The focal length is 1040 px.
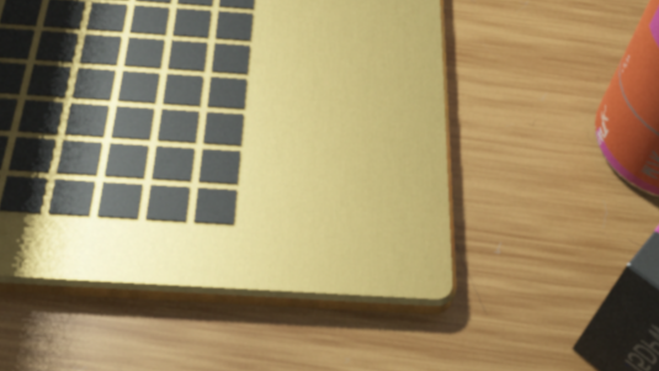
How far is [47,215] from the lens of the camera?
41.4cm

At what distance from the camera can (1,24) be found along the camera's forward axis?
0.46 meters

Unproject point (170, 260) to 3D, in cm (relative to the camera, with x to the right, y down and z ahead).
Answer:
(-6.2, 2.9, 40.8)

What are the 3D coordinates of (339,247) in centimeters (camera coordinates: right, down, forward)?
(0.4, 2.4, 41.6)

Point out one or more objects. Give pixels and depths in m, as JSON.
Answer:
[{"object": "laptop", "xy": [129, 62], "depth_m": 0.456}]

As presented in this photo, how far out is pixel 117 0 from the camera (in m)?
0.47

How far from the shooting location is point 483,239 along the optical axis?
43.7cm

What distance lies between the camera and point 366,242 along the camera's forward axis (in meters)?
0.42

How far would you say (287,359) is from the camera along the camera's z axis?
403 millimetres

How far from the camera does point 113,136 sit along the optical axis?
1.427 feet

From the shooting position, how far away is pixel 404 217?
0.43 metres
